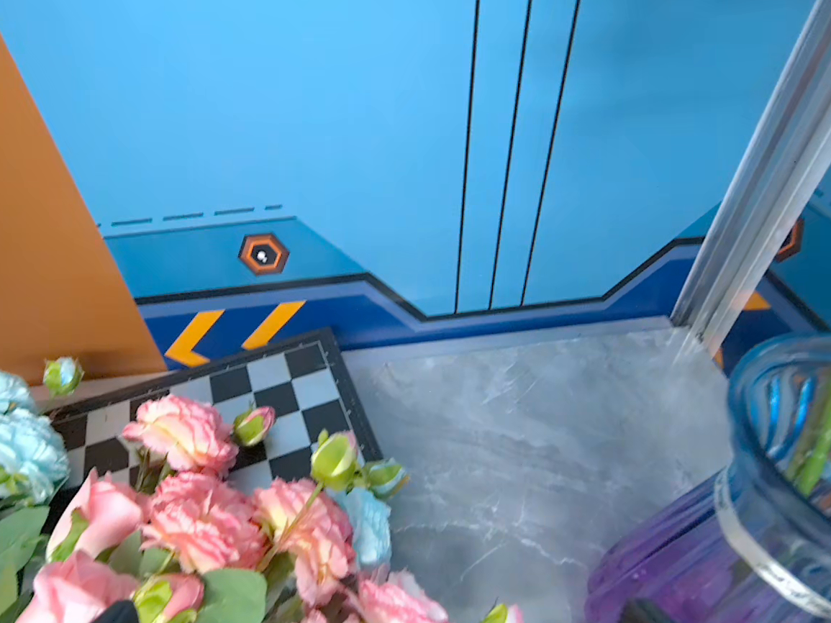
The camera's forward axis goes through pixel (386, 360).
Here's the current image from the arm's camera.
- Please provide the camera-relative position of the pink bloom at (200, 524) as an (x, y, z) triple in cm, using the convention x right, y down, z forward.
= (-9.2, 8.4, 25.1)
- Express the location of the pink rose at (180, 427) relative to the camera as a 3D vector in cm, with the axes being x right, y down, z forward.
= (-13.7, 5.0, 33.5)
